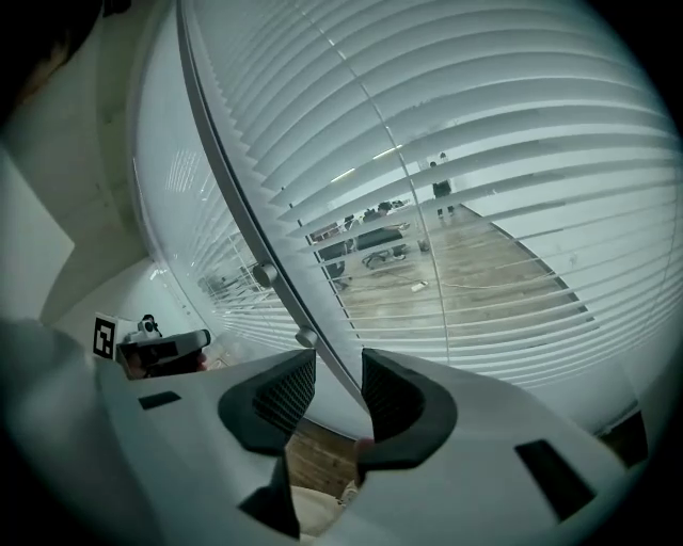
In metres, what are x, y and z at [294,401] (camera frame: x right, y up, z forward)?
(-0.027, -0.078, 0.078)

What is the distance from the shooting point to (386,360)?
0.256 feet

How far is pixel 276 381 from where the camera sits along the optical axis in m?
0.066

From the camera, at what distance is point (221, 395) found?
0.151ft

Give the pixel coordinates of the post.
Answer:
(240,204)

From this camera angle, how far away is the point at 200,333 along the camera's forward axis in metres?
0.180

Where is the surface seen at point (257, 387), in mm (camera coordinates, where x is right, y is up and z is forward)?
(-36, -52, 57)

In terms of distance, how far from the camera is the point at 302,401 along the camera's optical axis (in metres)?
0.088

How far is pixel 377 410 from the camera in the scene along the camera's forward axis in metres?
0.074

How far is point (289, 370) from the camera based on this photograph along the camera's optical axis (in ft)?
0.255

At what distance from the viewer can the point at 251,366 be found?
7.2cm
